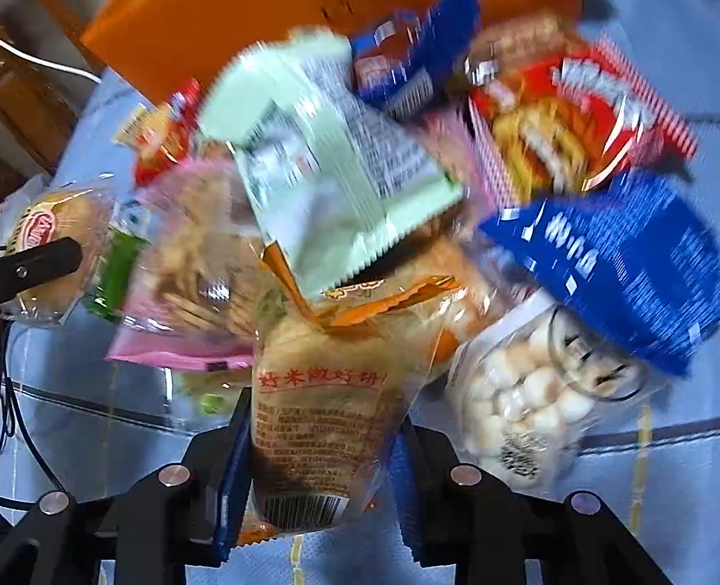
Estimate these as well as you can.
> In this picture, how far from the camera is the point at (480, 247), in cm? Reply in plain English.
Close to 16.0 centimetres.
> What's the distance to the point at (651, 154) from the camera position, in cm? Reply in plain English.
It's about 15.0 centimetres away.
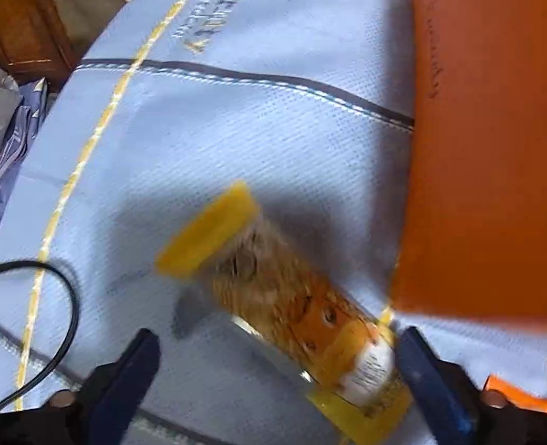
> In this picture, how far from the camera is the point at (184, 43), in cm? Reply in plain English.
Close to 15.4 centimetres.
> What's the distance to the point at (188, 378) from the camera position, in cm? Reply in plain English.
It's about 11.6 centimetres away.
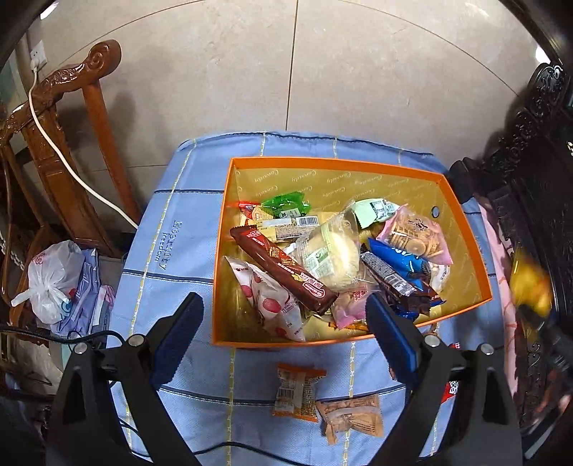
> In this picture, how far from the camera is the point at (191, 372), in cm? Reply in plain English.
Close to 22.9 centimetres.
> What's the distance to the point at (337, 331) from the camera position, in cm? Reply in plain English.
It's about 26.7 centimetres away.
